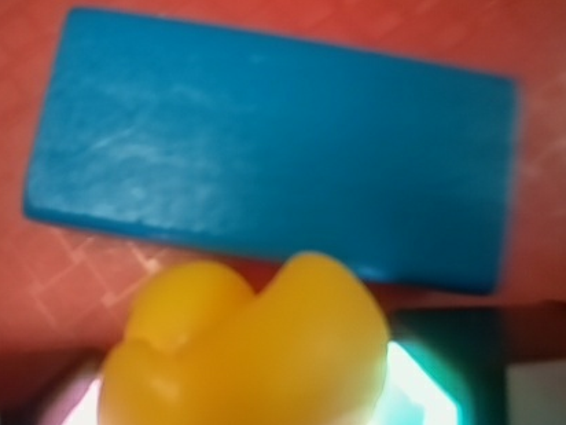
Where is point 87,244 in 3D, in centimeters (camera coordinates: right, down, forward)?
(-3.0, 0.5, 6.8)

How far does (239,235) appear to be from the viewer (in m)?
0.054

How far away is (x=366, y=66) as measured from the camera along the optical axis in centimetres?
5.8

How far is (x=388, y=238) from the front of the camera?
0.183 feet

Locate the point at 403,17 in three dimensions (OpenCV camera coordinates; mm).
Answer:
(20, -33, 77)

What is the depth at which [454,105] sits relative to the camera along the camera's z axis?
58 mm

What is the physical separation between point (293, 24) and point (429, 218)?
0.040 meters

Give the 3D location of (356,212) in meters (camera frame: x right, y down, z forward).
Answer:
(0.009, 0.000, 0.056)

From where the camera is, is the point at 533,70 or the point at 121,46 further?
the point at 533,70

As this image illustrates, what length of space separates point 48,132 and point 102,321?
3.0 centimetres

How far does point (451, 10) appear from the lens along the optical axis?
78mm

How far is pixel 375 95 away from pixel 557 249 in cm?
4.2

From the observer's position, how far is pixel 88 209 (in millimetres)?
53

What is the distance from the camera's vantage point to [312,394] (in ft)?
0.157

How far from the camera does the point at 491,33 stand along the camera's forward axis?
0.078m

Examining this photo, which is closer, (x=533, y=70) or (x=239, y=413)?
(x=239, y=413)

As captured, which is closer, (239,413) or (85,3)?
(239,413)

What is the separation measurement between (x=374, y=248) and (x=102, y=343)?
0.043 meters

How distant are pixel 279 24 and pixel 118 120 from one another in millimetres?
35

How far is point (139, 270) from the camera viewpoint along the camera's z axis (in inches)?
2.69

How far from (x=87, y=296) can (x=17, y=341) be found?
0.51 inches
